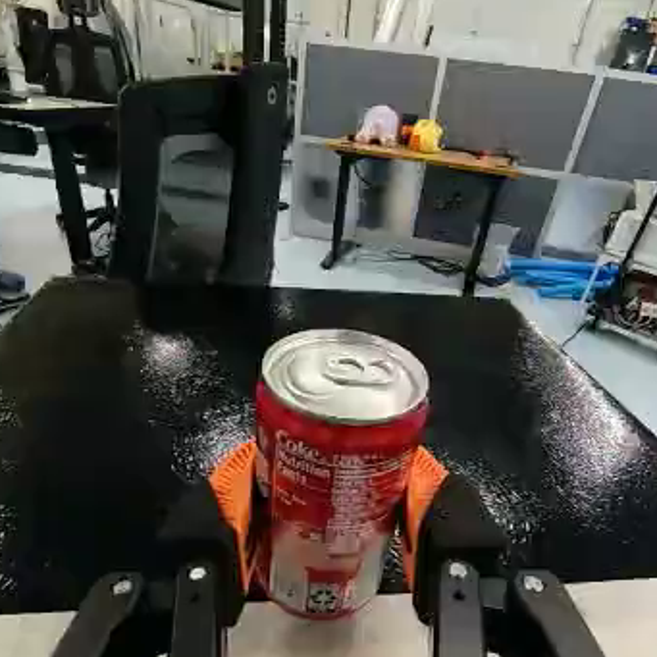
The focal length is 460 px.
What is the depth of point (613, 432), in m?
0.318
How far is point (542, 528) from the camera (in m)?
0.240
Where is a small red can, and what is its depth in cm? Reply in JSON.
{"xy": [341, 403], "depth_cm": 13.3}
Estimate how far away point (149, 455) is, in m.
0.261
